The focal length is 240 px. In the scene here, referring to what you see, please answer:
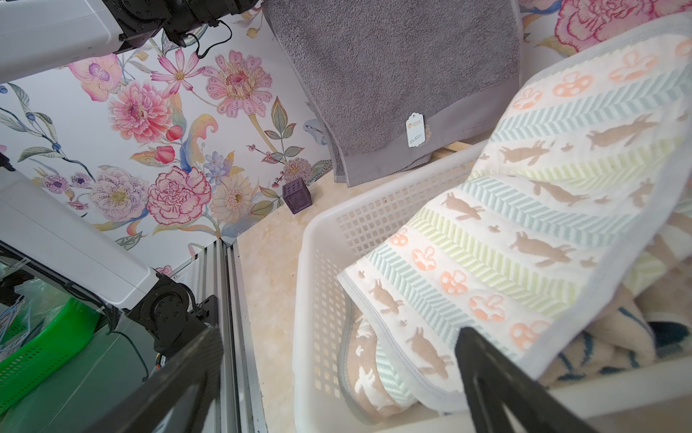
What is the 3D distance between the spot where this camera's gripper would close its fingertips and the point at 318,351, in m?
0.169

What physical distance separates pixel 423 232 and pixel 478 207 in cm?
6.2

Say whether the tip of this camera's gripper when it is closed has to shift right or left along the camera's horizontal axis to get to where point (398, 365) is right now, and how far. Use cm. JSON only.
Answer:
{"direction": "right", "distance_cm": 5.2}

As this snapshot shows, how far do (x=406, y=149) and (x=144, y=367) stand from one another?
2.107 ft

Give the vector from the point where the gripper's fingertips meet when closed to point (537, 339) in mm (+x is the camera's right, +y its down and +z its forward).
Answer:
(132, 30, 64)

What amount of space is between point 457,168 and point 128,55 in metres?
0.651

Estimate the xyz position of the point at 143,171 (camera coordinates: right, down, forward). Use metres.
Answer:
(-0.458, -0.078, 0.569)

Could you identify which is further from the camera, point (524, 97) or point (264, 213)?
point (264, 213)

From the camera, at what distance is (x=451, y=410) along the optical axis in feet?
0.518

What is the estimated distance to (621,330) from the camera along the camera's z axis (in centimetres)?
16.4

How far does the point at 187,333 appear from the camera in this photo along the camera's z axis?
0.384 m

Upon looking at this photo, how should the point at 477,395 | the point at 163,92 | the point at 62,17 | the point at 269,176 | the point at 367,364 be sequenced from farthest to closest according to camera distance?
the point at 269,176
the point at 163,92
the point at 62,17
the point at 367,364
the point at 477,395

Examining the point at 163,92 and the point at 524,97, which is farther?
the point at 163,92

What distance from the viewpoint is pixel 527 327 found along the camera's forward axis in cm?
17.1

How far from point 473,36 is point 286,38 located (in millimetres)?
316

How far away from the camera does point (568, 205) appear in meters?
0.217

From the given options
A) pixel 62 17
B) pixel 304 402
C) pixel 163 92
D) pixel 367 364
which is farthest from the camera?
pixel 163 92

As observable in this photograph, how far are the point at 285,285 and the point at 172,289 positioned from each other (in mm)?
176

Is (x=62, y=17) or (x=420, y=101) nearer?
(x=62, y=17)

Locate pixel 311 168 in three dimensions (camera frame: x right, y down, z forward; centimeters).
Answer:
(-8.2, -11.4, 74.9)

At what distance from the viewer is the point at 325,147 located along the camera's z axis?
0.744 metres

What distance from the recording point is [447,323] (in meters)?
0.210

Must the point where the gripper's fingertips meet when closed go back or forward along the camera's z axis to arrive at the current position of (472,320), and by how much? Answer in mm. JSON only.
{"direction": "forward", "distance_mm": 105}

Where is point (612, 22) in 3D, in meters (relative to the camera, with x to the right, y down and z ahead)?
(0.409, -0.256, 0.358)

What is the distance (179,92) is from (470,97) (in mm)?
609

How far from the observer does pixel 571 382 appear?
170 mm

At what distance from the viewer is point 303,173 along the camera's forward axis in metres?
0.745
